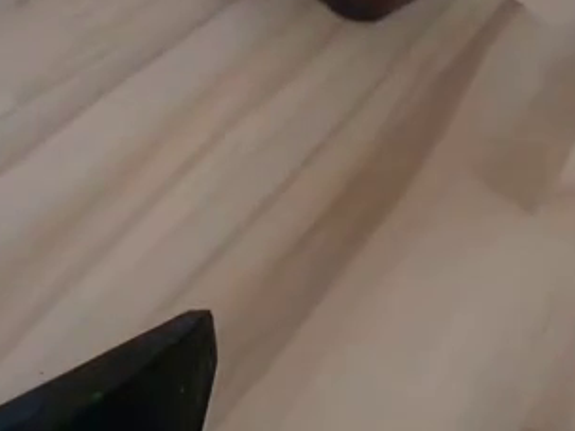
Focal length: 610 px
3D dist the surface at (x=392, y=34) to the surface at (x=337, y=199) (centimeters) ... 12.3
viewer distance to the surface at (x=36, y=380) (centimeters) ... 24.8
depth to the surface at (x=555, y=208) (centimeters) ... 32.9
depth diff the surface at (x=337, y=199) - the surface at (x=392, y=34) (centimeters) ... -6.0
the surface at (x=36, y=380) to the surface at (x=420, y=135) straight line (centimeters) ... 21.9
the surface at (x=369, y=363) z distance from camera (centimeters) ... 27.1
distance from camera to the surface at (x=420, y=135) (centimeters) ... 33.6
